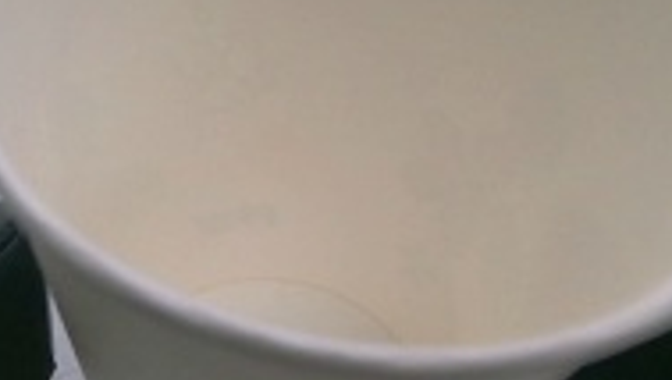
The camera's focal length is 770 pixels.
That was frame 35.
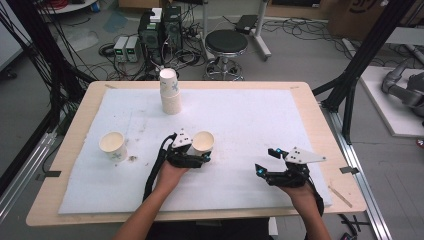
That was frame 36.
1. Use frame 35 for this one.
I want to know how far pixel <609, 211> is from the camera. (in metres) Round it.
Approx. 0.07 metres
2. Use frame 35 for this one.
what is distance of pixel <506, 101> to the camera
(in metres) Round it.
Approx. 0.09 metres
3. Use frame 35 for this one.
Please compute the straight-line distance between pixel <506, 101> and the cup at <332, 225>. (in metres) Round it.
Approx. 0.03 metres
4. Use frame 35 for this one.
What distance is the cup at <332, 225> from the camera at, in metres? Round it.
Approx. 0.11 metres
